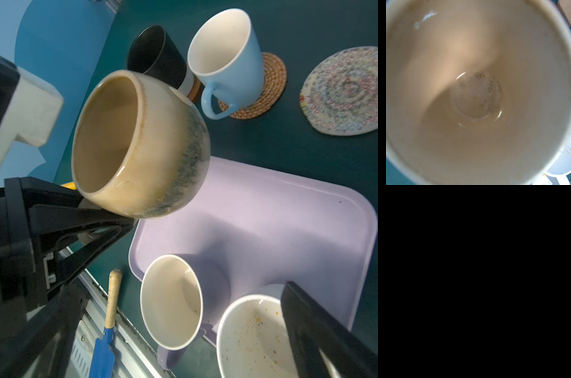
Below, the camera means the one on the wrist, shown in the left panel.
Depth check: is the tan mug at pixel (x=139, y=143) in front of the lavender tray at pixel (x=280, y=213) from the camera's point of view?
Yes.
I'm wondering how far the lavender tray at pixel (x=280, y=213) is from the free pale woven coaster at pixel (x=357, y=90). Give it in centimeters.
Best guess: 16.2 centimeters.
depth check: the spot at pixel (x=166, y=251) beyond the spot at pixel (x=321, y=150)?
Yes.
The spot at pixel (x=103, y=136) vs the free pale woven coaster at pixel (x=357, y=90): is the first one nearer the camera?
Yes.
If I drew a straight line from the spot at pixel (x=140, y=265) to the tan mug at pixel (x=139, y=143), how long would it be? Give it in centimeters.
About 31.0 centimeters apart.
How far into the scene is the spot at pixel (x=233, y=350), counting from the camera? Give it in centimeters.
20.9 centimeters or so.
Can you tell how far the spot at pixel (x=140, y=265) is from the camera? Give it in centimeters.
Approximately 38.3 centimeters.
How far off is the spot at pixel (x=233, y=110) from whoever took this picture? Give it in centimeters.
Maybe 31.5 centimeters.
